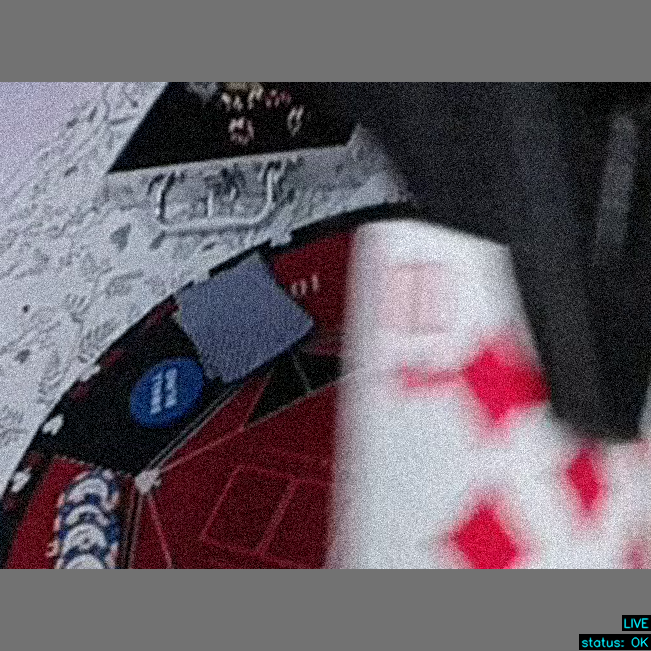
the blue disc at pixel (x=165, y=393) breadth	50 mm
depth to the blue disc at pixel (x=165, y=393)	492 mm
